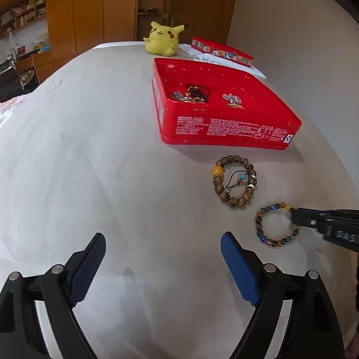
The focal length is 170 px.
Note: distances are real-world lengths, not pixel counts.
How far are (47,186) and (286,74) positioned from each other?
1728mm

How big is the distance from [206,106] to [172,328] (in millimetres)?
237

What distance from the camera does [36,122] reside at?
0.229m

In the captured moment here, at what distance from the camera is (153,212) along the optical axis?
16.9 centimetres

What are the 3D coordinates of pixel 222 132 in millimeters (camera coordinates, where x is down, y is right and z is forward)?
(-66, 62, 230)

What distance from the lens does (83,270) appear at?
0.227 ft

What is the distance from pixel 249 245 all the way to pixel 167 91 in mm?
329

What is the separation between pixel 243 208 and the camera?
0.627ft

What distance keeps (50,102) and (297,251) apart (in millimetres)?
532

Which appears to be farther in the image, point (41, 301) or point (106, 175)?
point (106, 175)

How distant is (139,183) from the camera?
0.187m

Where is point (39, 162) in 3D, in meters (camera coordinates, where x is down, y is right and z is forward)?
(-0.028, -0.197, 0.180)

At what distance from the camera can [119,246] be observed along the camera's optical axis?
0.467ft

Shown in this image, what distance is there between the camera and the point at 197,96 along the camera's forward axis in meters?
0.317

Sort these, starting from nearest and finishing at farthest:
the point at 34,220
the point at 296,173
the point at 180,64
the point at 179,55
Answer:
1. the point at 34,220
2. the point at 296,173
3. the point at 180,64
4. the point at 179,55

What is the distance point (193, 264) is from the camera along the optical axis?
0.475 feet

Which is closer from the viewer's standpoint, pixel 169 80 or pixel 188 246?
pixel 188 246

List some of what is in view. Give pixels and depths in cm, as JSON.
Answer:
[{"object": "red tin", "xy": [224, 121], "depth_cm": 21.5}]
